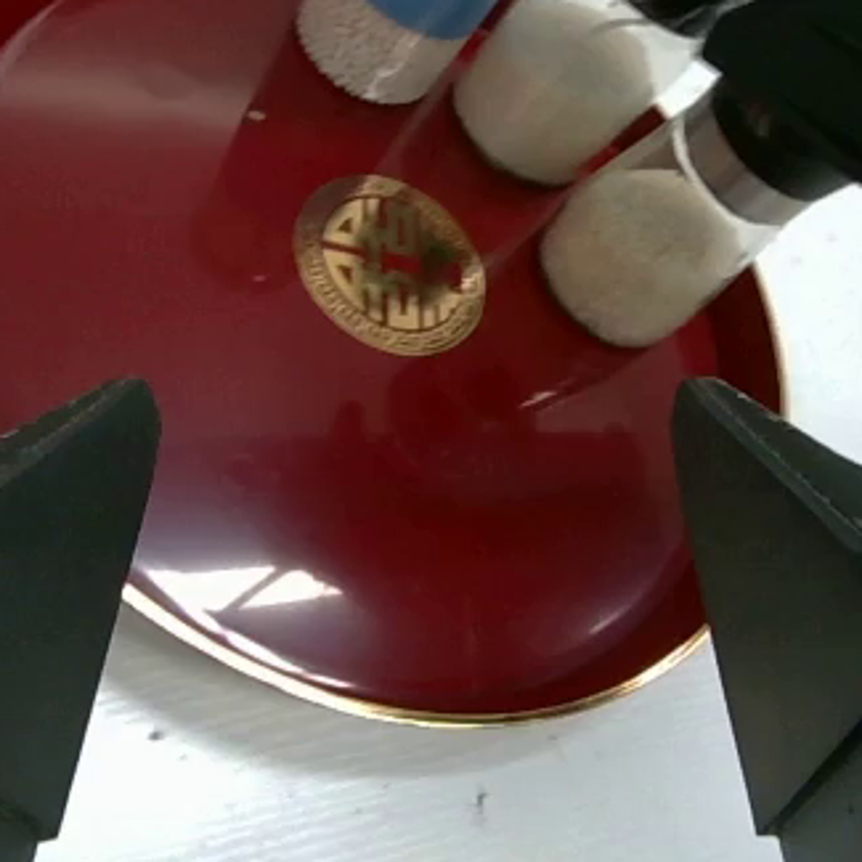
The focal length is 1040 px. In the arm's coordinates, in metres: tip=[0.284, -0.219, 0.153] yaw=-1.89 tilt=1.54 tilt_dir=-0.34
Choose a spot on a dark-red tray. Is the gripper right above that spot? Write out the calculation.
Dark-red tray: at (64, 208)
Where the gripper would land: (136, 671)
Gap right in the image: about -0.046 m
Gap up in the image: about 0.123 m
Image right, in the arm's axes = (cos(yaw), sin(yaw)) = (cos(-1.89), sin(-1.89)) = (-0.314, -0.949)
Image up, in the arm's axes = (-sin(yaw), cos(yaw)) = (0.949, -0.314)
Move = gap right * image right + gap up * image up = -0.046 * (-0.314, -0.949) + 0.123 * (0.949, -0.314) = (0.131, 0.005) m
New position = tip + move = (0.284, -0.219) + (0.131, 0.005) = (0.415, -0.214) m
Length of the move = sqrt(0.131^2 + 0.005^2) = 0.131 m
Lined up (within 0.02 m)? 0.131 >= 0.02, so no
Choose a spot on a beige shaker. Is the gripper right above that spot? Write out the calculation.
Beige shaker: at (653, 242)
Where the gripper would land: (136, 671)
Gap right in the image: about 0.129 m
Gap up in the image: about 0.142 m
Image right, in the arm's axes = (cos(yaw), sin(yaw)) = (cos(-1.89), sin(-1.89)) = (-0.314, -0.949)
Image up, in the arm's axes = (-sin(yaw), cos(yaw)) = (0.949, -0.314)
Move = gap right * image right + gap up * image up = 0.129 * (-0.314, -0.949) + 0.142 * (0.949, -0.314) = (0.094, -0.167) m
New position = tip + move = (0.284, -0.219) + (0.094, -0.167) = (0.378, -0.386) m
Length of the move = sqrt(0.094^2 + (-0.167)^2) = 0.192 m
Lined up (within 0.02 m)? 0.192 >= 0.02, so no
